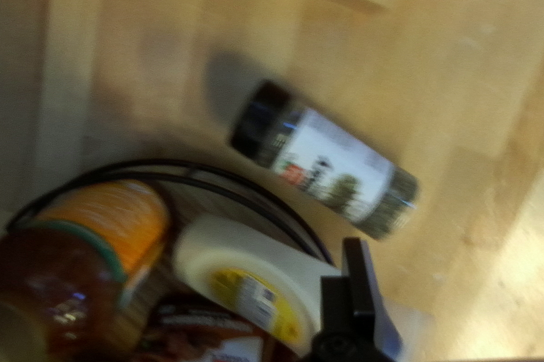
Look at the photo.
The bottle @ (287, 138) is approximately 4 centimetres in width.
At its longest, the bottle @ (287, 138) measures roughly 11 centimetres.
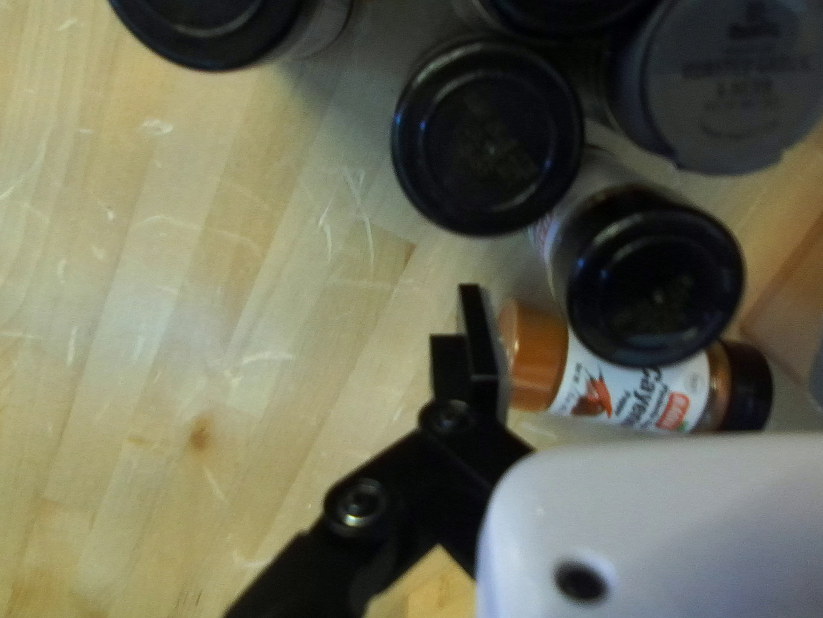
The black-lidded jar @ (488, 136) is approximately 4 centimetres in width.
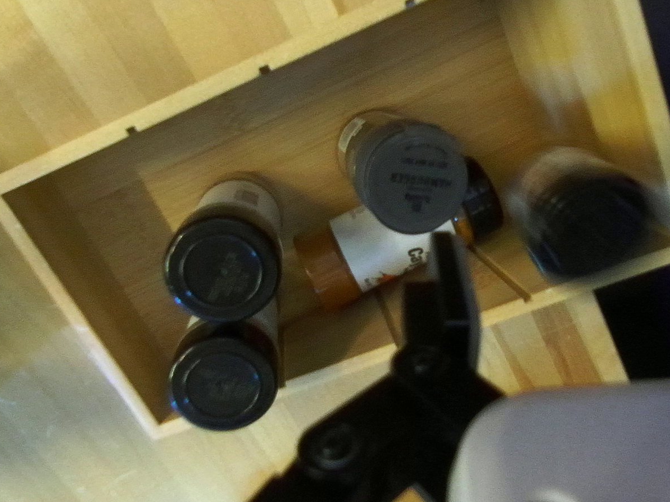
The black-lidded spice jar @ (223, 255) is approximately 4 centimetres in width.
